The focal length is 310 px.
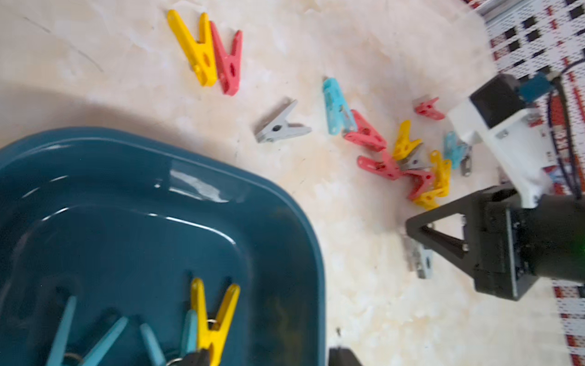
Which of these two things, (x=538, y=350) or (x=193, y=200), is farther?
(x=538, y=350)

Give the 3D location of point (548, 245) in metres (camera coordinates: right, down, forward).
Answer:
(0.170, 0.039, 0.222)

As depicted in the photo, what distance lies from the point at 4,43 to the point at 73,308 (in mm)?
141

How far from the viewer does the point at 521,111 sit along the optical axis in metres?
0.234

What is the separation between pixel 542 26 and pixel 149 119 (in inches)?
31.88

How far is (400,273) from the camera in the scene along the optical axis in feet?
1.066

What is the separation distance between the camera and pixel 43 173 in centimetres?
12.6

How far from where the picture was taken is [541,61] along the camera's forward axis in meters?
0.679

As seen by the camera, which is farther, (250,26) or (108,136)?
(250,26)

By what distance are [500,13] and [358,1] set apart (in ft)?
1.669

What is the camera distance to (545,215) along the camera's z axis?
22.9 cm

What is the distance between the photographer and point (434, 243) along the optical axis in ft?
0.970

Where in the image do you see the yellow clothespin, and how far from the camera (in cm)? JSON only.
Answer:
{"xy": [214, 327], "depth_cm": 18.5}

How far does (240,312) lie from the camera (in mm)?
202

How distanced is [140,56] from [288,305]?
18.5cm

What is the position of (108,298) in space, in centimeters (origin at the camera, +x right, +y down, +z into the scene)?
(-10.1, 5.9, 16.0)

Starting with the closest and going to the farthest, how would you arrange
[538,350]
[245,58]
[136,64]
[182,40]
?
[136,64], [182,40], [245,58], [538,350]

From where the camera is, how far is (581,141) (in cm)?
62.4
